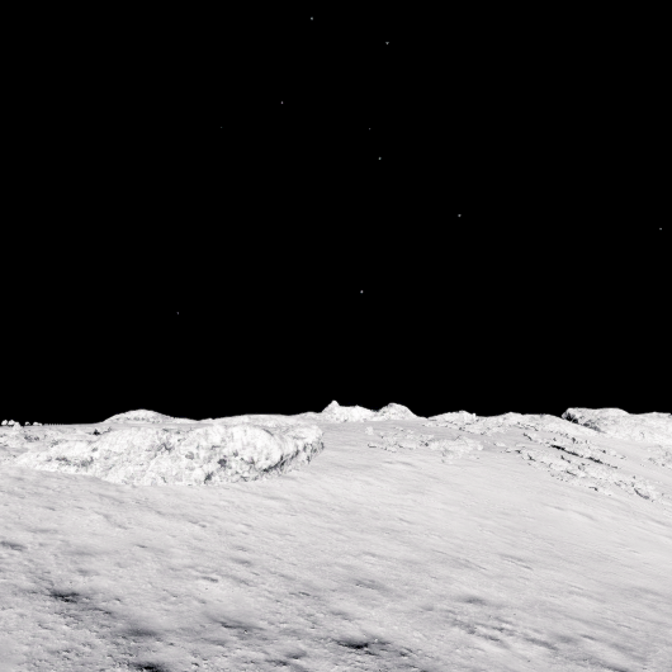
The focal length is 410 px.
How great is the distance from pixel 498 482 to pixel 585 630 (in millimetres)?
14037

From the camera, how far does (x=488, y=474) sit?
24.5m

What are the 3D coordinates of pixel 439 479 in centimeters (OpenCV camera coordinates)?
(562, 813, 2226)

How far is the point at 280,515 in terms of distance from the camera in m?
14.8

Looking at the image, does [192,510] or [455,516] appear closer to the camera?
[192,510]

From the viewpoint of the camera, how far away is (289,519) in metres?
14.6

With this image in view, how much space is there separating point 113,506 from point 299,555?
6.91 meters

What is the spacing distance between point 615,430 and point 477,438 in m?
46.0

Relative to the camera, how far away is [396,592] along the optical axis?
9996mm

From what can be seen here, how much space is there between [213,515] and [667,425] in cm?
8543

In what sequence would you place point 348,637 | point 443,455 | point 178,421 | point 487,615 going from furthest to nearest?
point 178,421, point 443,455, point 487,615, point 348,637

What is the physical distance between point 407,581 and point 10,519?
1154 cm

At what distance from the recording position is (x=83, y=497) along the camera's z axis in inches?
543

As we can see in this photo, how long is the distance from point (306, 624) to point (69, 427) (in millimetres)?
24901

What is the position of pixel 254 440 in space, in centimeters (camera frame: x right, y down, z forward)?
(-376, 493, 1802)

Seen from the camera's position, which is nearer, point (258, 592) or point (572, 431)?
point (258, 592)

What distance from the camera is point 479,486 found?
22.2 metres

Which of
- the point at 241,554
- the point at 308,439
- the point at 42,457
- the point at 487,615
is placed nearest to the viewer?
the point at 487,615

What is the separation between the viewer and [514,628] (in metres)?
9.23

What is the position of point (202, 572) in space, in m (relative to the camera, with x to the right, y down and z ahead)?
(-3.26, 5.81, 9.36)

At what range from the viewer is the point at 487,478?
77.8ft

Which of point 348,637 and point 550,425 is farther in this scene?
point 550,425

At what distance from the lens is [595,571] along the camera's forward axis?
1422 centimetres
